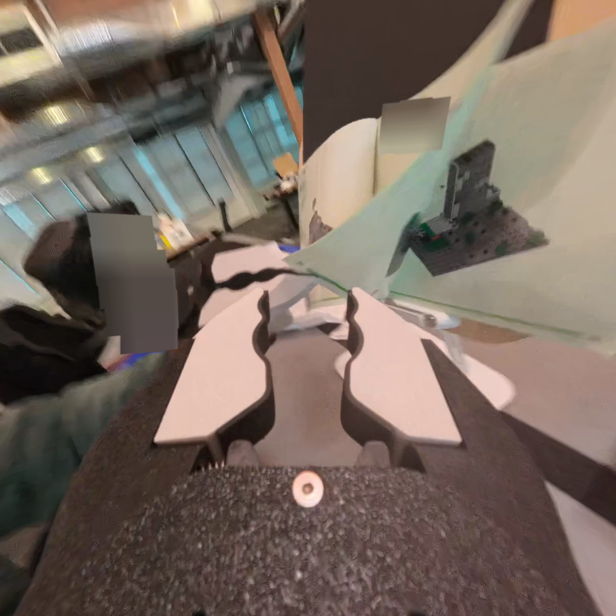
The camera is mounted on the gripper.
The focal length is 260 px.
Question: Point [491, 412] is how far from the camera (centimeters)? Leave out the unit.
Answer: 6.8

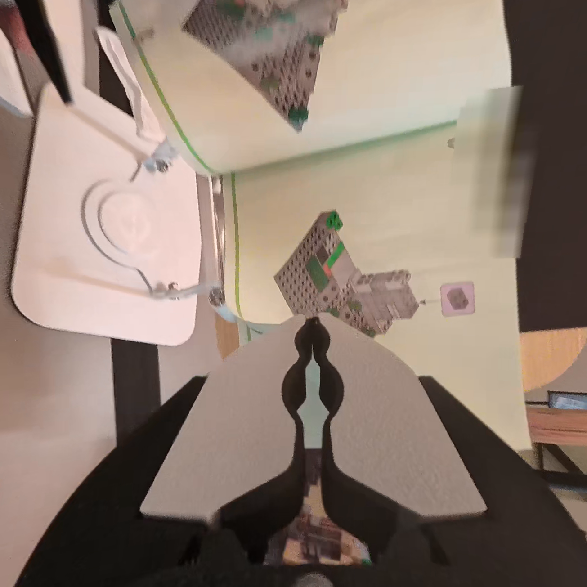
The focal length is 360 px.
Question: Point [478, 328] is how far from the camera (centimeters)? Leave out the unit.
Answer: 21.0

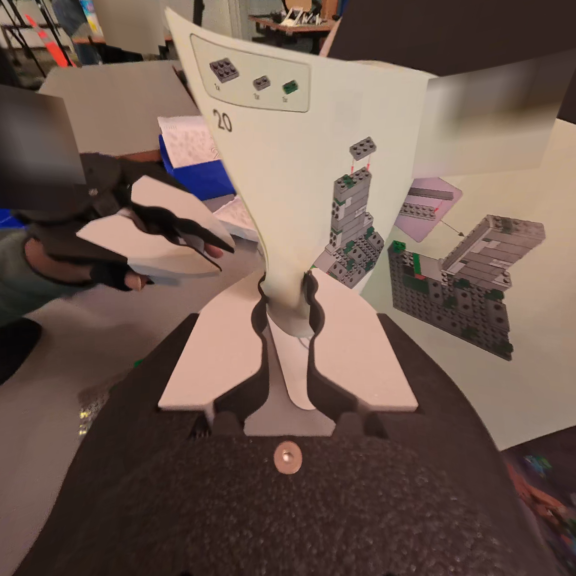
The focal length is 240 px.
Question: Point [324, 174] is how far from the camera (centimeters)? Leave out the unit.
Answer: 12.8

